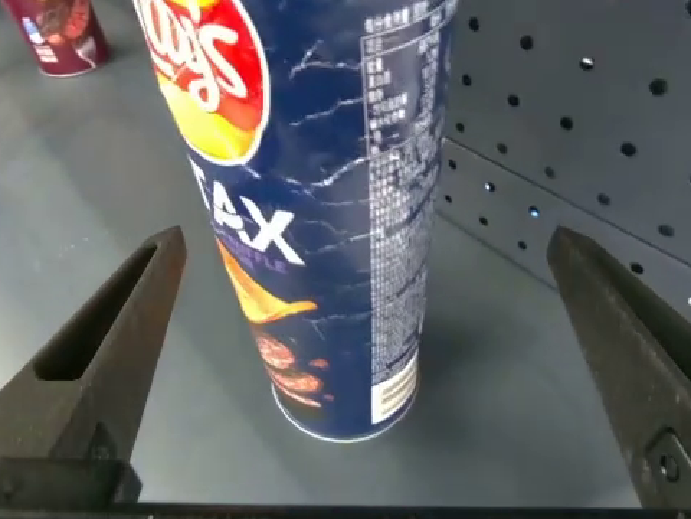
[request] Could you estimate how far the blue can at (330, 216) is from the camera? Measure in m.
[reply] approx. 0.100 metres
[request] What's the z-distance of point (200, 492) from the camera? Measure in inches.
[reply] approx. 7.5 inches
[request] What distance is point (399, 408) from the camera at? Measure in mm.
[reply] approx. 196 millimetres
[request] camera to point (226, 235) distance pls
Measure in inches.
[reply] approx. 4.7 inches
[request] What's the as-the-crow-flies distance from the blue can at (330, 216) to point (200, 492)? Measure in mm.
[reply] approx. 148 millimetres
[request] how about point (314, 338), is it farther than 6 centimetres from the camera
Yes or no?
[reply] yes
